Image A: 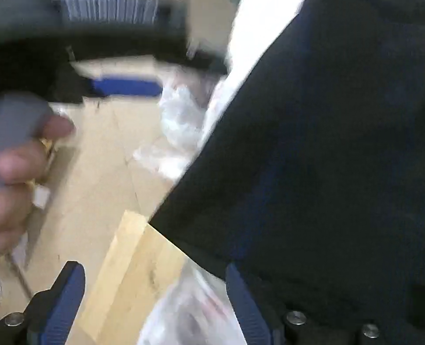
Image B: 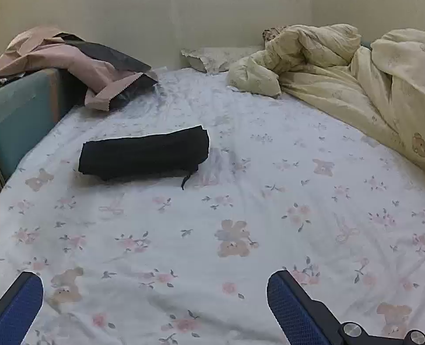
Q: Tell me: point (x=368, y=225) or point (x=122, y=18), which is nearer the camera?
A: Point (x=368, y=225) is closer.
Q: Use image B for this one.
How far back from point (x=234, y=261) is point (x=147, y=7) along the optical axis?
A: Something like 39.1 inches.
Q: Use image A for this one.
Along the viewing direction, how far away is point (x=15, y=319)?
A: Depth: 2.3 inches.
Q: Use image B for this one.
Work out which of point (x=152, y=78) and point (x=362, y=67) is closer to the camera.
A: The closer one is point (x=362, y=67).
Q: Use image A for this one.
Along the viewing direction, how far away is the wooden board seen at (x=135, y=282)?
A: That's 26.7 inches.
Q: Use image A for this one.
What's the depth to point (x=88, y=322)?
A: Looks like 27.4 inches.
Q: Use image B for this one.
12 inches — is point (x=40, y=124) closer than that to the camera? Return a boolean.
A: False
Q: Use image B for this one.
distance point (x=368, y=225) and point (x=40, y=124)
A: I'd say 33.2 inches.
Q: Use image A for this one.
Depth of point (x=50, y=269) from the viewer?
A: Maybe 39.2 inches.
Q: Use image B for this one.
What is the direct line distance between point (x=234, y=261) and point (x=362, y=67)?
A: Approximately 30.4 inches.
